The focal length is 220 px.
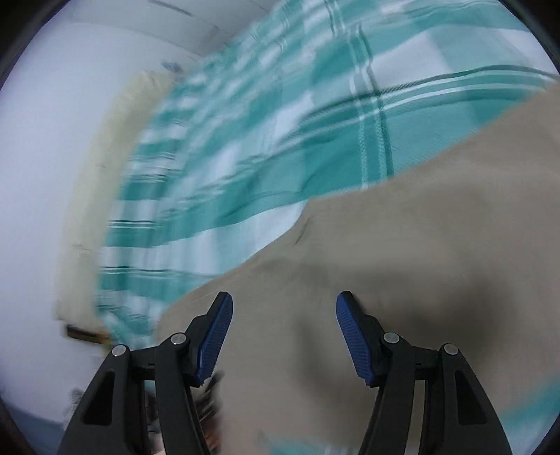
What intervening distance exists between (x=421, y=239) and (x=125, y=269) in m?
0.858

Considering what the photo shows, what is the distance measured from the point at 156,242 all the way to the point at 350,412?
2.264 ft

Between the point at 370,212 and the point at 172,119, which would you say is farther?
the point at 172,119

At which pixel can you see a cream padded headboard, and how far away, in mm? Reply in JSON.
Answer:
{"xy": [102, 182], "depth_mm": 749}

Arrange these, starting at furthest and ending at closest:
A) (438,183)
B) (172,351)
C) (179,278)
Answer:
(179,278) > (438,183) > (172,351)

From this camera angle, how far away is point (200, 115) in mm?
625

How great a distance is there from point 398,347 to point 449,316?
0.249 ft

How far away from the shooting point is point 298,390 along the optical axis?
171mm

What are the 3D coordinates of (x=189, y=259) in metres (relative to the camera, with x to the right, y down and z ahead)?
(-0.193, 0.040, 0.415)

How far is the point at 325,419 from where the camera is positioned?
0.142 metres

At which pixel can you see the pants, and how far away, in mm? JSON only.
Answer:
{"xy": [420, 263], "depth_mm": 131}

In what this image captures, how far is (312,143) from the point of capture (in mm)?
226

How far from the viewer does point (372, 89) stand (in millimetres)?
173

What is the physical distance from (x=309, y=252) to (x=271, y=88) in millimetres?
335

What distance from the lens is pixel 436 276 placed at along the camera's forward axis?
0.395 ft

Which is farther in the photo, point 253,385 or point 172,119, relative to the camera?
point 172,119

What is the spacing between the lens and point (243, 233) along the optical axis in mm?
292

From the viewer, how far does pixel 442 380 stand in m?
0.050

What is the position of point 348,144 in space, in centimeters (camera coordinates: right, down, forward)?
(6.4, -9.4, 19.0)

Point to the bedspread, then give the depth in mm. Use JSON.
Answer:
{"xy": [244, 157], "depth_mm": 331}
